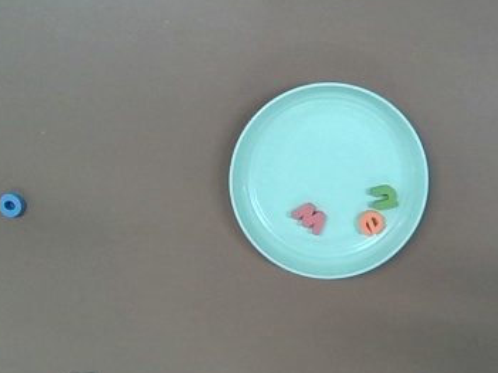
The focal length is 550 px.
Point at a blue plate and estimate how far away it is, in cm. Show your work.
Pixel: (327, 142)
Opposite edges: (230, 180), (427, 180)
Size in the image = 427 - 230 = 197 px
True size ≈ 19.7 cm
Depth = focal length * true size / size in the image = 550 * 19.7 / 197 = 55.0 cm
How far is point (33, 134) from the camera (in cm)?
57.4
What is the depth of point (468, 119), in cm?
55.5
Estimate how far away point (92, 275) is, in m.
0.602
